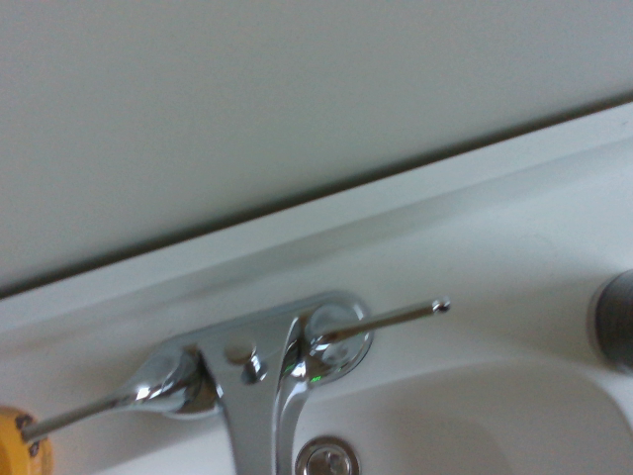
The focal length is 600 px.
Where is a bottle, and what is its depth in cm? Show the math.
Location: (614, 318)
Edge pixels: (613, 279), (613, 365)
Span in the image = 365 - 279 = 86 px
Real span: about 4.9 cm
Distance from the camera = focal length * real span / span in the image = 600 * 4.9 / 86 = 34.2 cm
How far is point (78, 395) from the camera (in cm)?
38.2
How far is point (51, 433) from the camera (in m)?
0.38
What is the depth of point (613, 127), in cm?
33.8
